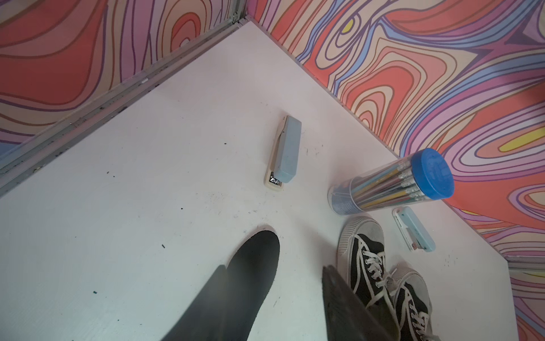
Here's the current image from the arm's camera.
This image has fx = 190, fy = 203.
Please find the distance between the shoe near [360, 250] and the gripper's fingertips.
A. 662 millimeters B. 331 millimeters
B
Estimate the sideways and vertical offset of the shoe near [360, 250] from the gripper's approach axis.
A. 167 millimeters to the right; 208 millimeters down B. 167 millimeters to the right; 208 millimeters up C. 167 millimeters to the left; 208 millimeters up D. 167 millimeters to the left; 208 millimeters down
A
